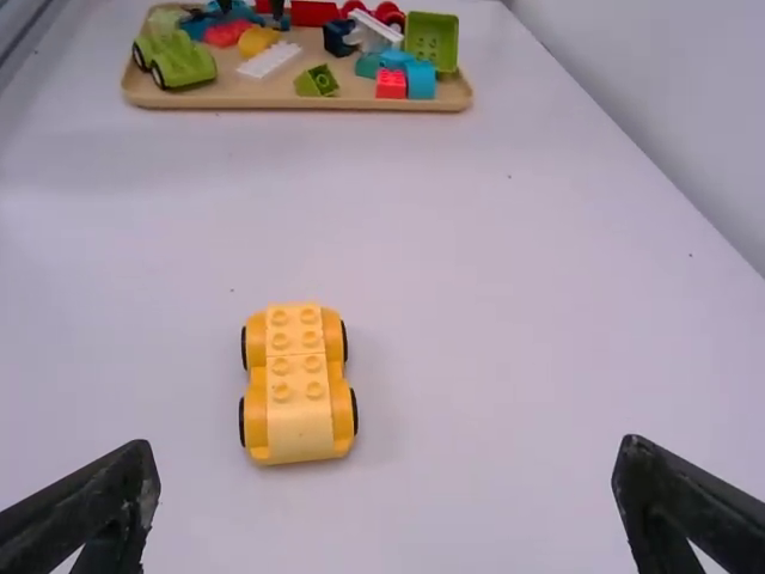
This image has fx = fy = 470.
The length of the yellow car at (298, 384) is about 3.4 in.
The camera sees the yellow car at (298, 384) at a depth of 9.4 in.
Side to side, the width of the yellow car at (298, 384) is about 2.2 in.
